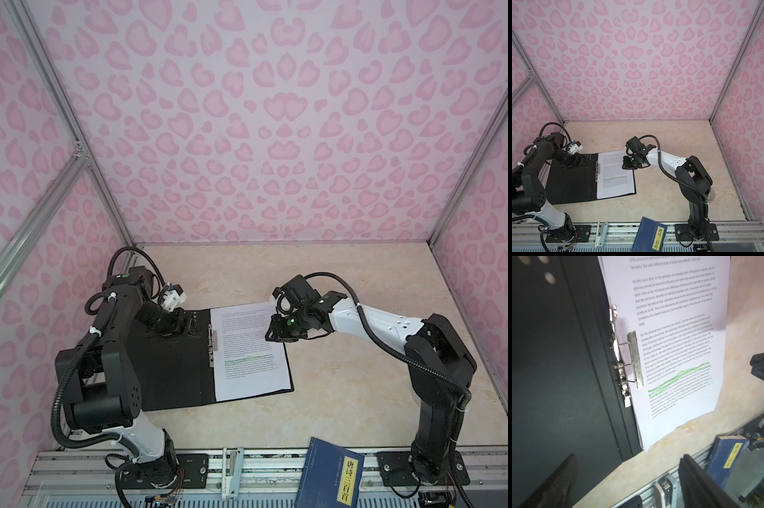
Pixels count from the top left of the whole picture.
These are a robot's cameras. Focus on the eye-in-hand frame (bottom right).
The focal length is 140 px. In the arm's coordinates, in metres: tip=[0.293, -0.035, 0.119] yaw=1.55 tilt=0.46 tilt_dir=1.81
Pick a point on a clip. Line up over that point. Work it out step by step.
Clip: at (635, 358)
Spot straight below the gripper: (590, 395)
Error right in the picture ≈ 0.063 m
Error up in the picture ≈ 0.042 m
Picture right, in the arm's axes = (cos(yaw), sin(yaw)) = (cos(1.55), sin(1.55)) = (0.021, 1.000)
Picture up, in the arm's axes = (-sin(yaw), cos(yaw)) = (-1.000, 0.021)
Move = error right · picture right + error up · picture up = 0.063 · (0.021, 1.000) + 0.042 · (-1.000, 0.021) = (-0.041, 0.064) m
Target = tip + move = (0.293, -0.035) + (-0.041, 0.064) = (0.252, 0.029) m
Length of the move = √((-0.041)² + 0.064²) = 0.076 m
Lined up to begin with (within 0.02 m)? 0.076 ≥ 0.02, so no
